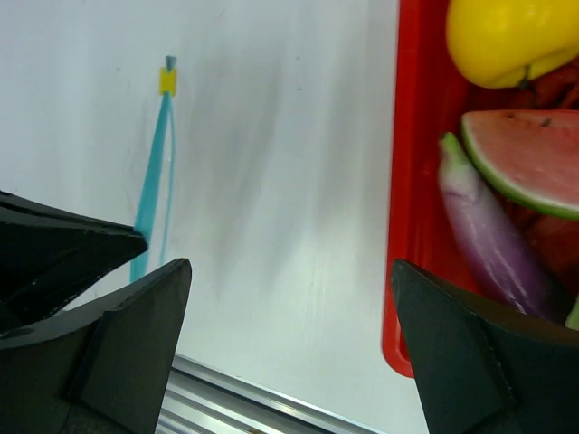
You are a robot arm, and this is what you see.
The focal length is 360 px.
**Question:** In terms of depth, which comes first from the camera: the point at (25, 172) or the point at (291, 183)?
**Answer:** point at (291, 183)

**Question:** Looking from the camera, how much further away is the red tray @ (403, 181) than the point at (98, 414)? [inches] Round it. Just the number.
**Answer:** 6

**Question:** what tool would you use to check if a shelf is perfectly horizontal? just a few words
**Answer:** a spirit level

**Question:** i need the depth for the spot @ (529, 158)
[inches] Round it. Just the number.
**Answer:** 8

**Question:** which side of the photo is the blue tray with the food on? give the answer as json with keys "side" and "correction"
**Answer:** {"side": "right", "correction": "the tray is red, not blue"}

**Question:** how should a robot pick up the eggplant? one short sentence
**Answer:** grip it gently around the middle so the skin doesn't get bruised.

**Question:** Which is more close to camera, the point at (274, 220) or the eggplant @ (493, 235)?
**Answer:** eggplant @ (493, 235)

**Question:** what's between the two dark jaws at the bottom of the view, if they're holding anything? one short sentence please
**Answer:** the two jaws are open and aren't holding anything.

